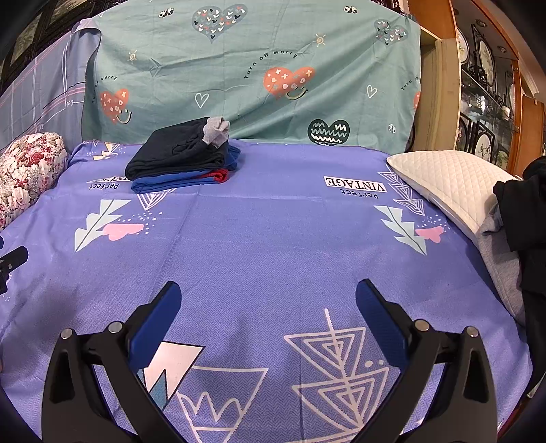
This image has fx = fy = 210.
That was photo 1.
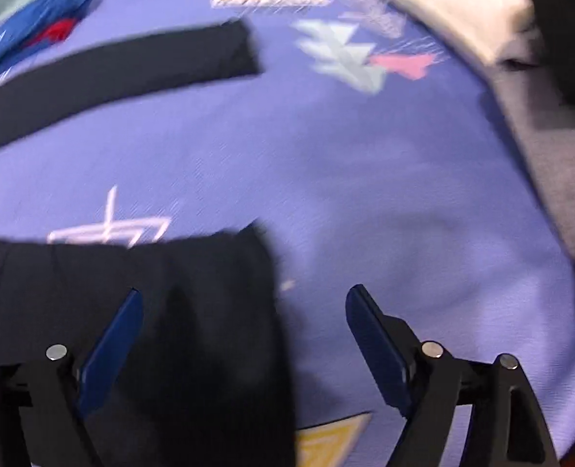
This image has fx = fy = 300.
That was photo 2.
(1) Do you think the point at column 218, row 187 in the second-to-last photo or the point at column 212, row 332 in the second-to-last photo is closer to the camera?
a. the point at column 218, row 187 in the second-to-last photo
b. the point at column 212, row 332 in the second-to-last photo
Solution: b. the point at column 212, row 332 in the second-to-last photo
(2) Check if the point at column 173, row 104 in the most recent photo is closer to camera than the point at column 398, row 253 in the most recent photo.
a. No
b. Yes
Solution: a. No
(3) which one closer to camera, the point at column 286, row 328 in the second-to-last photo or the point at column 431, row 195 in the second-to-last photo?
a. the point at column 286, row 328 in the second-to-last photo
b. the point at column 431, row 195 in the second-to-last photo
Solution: a. the point at column 286, row 328 in the second-to-last photo
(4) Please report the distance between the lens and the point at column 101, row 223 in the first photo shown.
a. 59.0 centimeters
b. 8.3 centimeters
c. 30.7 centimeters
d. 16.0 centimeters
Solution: c. 30.7 centimeters
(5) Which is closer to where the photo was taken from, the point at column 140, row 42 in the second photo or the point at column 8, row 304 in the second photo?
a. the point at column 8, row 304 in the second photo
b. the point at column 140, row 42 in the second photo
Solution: a. the point at column 8, row 304 in the second photo
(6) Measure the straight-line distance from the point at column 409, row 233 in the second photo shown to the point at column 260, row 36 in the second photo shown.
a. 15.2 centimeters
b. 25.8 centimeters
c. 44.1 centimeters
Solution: b. 25.8 centimeters
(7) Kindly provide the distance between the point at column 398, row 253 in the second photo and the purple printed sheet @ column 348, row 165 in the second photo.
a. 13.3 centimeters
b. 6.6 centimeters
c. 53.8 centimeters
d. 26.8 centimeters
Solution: b. 6.6 centimeters
